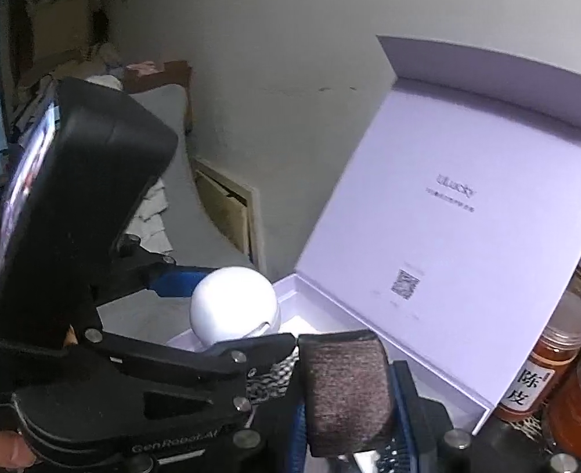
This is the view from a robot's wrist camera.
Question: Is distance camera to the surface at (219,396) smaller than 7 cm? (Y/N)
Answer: N

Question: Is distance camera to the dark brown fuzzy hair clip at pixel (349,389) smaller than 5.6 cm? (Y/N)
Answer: N

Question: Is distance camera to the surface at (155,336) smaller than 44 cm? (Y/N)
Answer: N

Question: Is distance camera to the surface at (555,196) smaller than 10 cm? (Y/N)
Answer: N

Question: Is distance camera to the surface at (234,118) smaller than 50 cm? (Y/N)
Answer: N

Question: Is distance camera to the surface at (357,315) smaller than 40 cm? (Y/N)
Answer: Y

